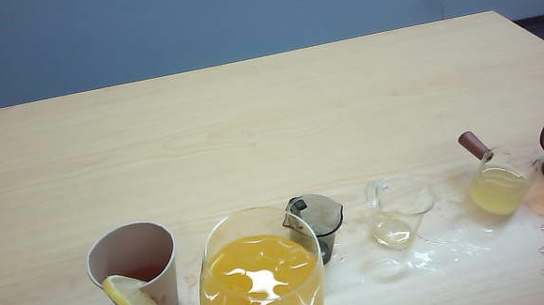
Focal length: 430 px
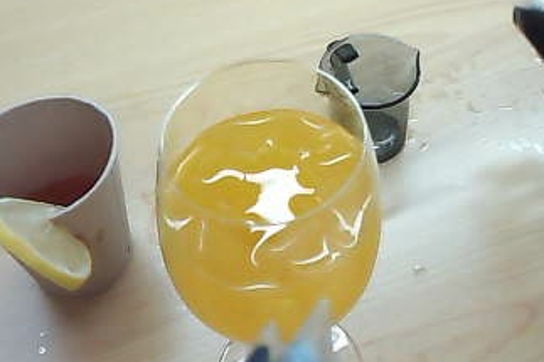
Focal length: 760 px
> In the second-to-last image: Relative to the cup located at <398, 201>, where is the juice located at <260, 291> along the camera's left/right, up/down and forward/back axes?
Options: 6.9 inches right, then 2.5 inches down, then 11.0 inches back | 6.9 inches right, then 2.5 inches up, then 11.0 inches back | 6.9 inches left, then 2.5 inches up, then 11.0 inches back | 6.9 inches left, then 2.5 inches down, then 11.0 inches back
6.9 inches left, then 2.5 inches down, then 11.0 inches back
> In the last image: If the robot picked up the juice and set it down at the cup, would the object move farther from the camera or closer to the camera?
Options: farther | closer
farther
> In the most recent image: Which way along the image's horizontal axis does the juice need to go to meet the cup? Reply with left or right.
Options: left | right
left
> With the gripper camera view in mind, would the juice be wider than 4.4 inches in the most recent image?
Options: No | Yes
No
